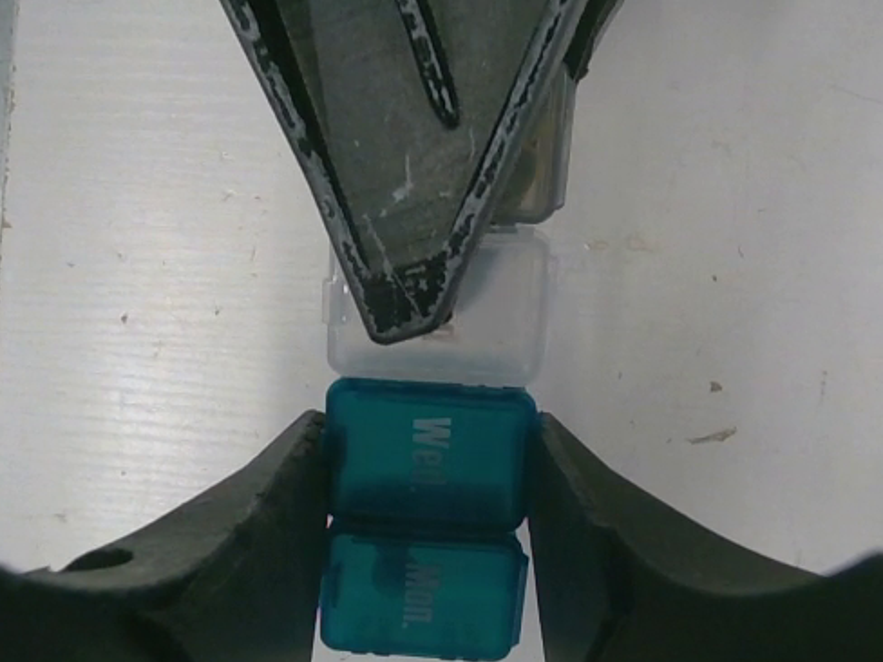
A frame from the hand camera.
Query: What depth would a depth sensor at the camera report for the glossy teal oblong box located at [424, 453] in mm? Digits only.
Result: 131
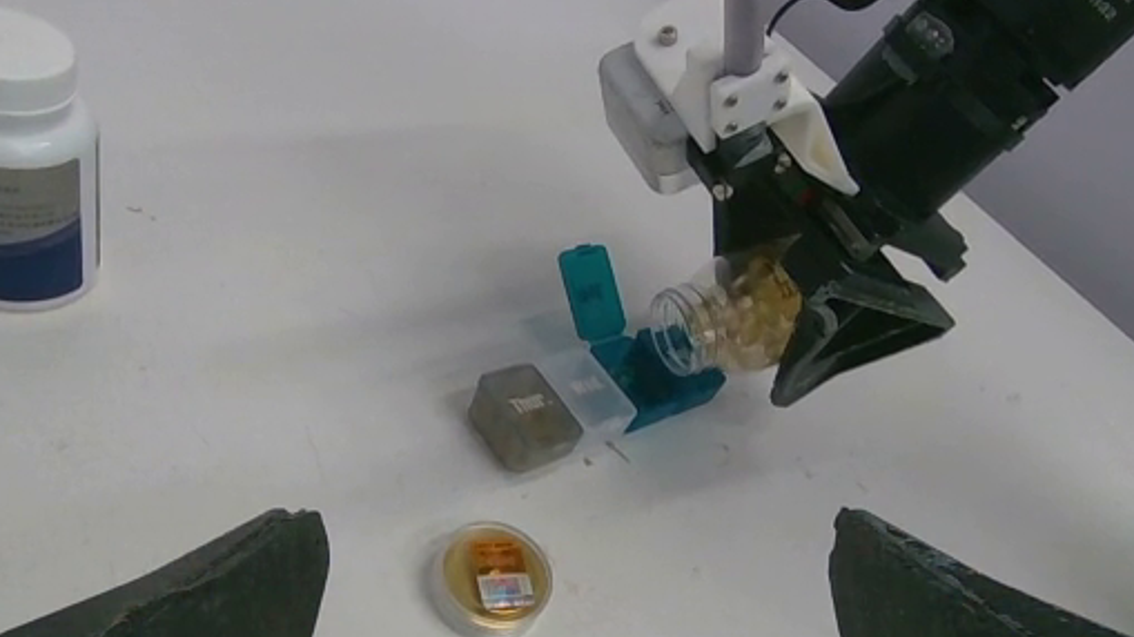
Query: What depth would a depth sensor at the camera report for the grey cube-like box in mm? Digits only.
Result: 324
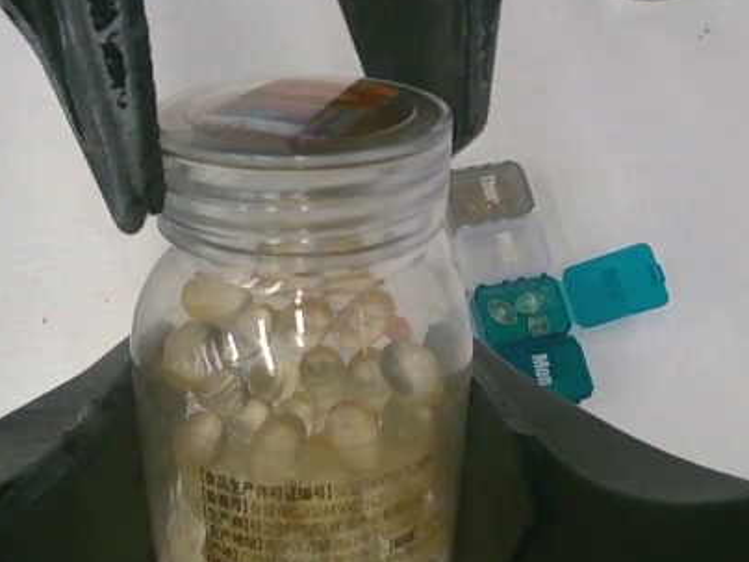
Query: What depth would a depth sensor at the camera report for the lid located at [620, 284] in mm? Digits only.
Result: 305
